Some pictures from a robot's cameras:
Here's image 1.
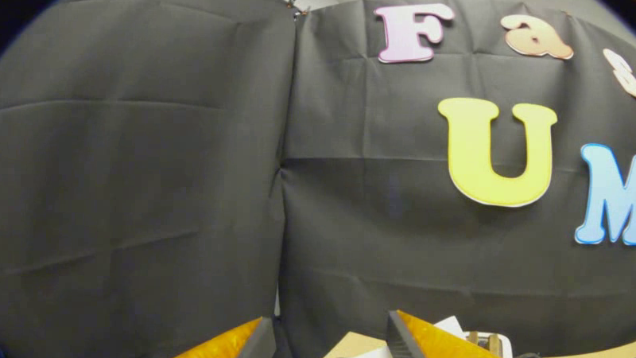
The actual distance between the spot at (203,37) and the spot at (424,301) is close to 119.4cm.
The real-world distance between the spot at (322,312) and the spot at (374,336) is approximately 21.6cm.
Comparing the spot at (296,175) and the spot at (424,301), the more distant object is the spot at (296,175).
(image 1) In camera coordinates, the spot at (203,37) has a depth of 66.7cm.
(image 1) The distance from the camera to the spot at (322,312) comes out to 80.5cm.
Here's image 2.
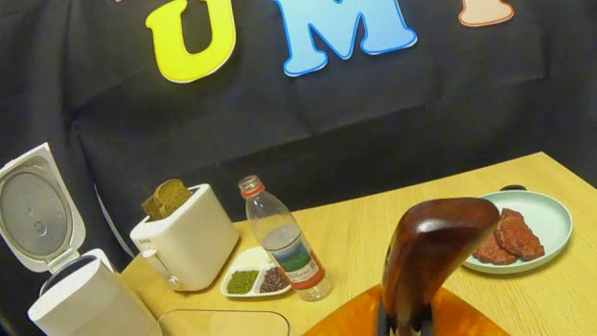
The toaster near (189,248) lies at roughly 52.7cm from the camera.
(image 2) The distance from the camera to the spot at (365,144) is 73.6cm.
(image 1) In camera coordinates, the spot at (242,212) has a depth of 79.8cm.
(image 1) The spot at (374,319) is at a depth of 71.0cm.
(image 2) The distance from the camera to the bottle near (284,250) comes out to 38.9cm.
